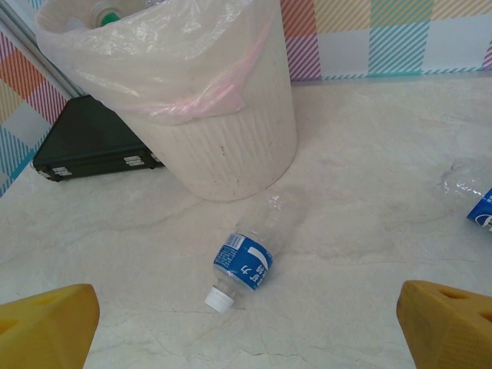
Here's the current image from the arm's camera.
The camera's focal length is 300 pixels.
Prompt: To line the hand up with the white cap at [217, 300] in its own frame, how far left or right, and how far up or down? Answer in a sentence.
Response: The gripper should go 0.031 meters to the left and 0.201 meters down.

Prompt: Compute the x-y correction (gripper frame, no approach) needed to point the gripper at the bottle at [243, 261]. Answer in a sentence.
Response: The in-plane displacement from the gripper axis to the bottle at [243, 261] amounts to 0.002 meters to the left and 0.161 meters down.

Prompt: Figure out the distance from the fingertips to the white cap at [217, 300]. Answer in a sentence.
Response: It's 0.276 meters.

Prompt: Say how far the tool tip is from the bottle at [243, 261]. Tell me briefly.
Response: Around 0.262 meters to the bottle at [243, 261].

